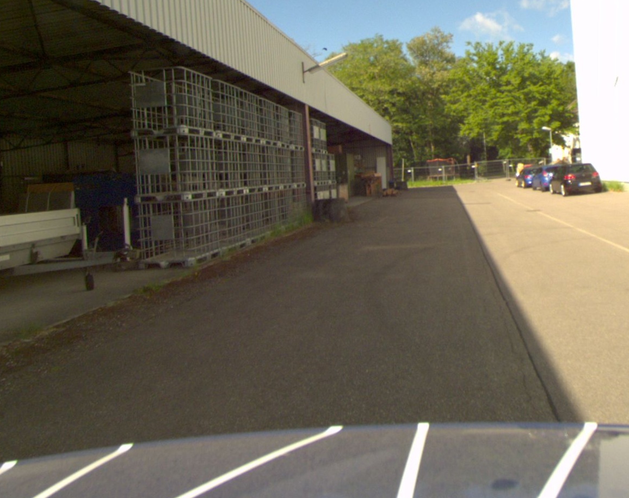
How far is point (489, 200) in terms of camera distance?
23303 millimetres

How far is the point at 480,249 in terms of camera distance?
9.76 m

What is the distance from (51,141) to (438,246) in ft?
73.8

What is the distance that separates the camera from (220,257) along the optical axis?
33.5ft

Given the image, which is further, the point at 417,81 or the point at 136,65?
the point at 417,81

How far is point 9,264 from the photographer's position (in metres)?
7.93

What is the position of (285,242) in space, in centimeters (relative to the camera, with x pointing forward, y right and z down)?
(1299, -54, -19)

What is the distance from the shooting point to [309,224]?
15.6m

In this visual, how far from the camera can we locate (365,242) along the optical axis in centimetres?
1203

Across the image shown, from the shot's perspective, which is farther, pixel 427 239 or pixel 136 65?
pixel 136 65

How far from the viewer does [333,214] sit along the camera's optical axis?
16.1m

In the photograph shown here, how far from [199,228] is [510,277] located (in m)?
5.79

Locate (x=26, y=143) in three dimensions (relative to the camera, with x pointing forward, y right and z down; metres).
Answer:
(25.32, -12.42, -4.94)

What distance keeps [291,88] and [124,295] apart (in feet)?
28.0

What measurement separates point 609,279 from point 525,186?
26.2 metres

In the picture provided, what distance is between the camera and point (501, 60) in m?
47.8

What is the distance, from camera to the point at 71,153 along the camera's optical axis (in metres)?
27.9

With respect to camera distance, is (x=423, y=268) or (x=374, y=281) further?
(x=423, y=268)

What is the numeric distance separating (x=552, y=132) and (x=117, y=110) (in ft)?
142

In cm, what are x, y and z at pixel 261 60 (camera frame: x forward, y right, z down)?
(1230, -120, -464)

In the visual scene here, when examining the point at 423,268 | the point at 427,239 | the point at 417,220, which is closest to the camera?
the point at 423,268

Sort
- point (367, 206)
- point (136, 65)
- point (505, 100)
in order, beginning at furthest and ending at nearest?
point (505, 100) > point (367, 206) > point (136, 65)

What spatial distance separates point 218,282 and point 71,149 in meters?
22.4
